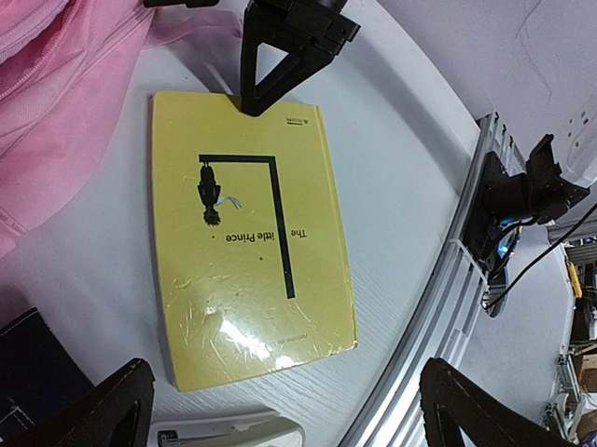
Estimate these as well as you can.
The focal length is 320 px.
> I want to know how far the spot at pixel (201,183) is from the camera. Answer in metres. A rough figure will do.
0.22
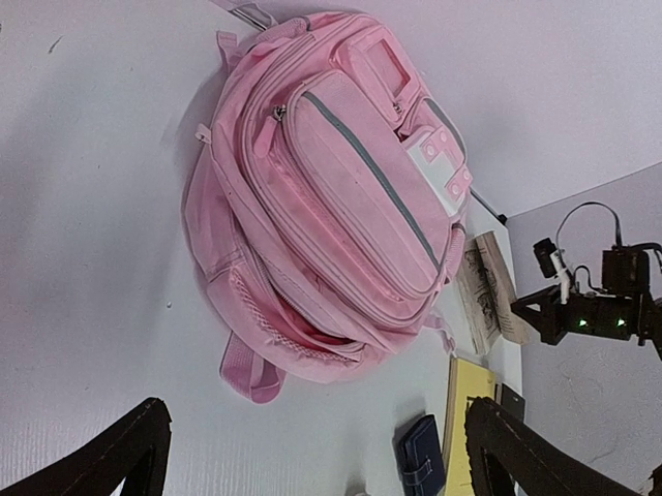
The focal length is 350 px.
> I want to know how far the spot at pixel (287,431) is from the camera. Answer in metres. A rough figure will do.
0.28
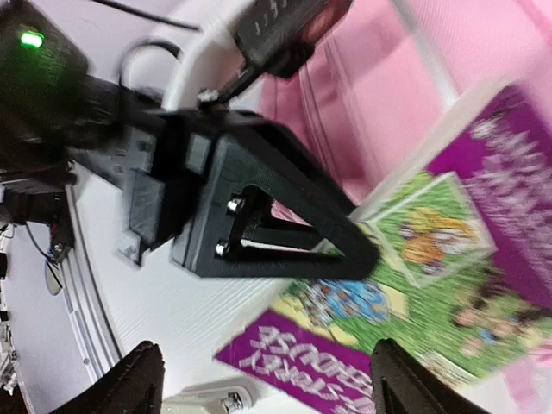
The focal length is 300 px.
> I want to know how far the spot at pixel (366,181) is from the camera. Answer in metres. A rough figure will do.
0.16
